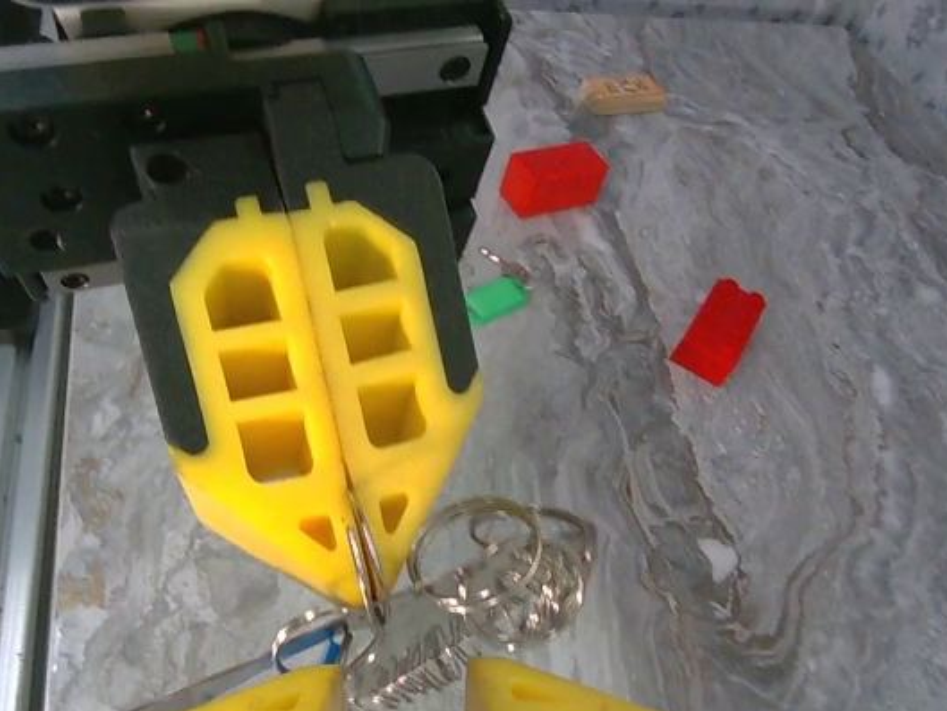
[request] If the gripper's lateral error is its position minus the red blocks's, with rightward positive in the camera view, is that error negative or positive?
[reply] Negative.
[request] From the camera's view, if the gripper moved a little rightward, would the space between it and the green key at (496, 303) get smaller or larger?
[reply] Smaller.
